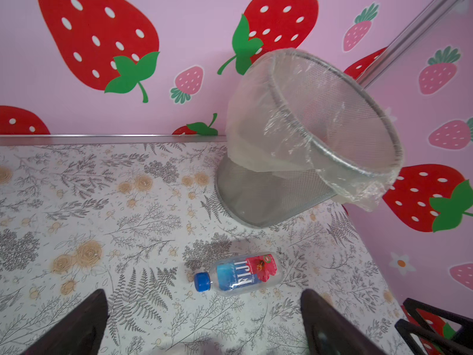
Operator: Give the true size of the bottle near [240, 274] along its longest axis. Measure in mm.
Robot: 173 millimetres
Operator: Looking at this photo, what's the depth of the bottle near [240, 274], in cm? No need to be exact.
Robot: 36 centimetres
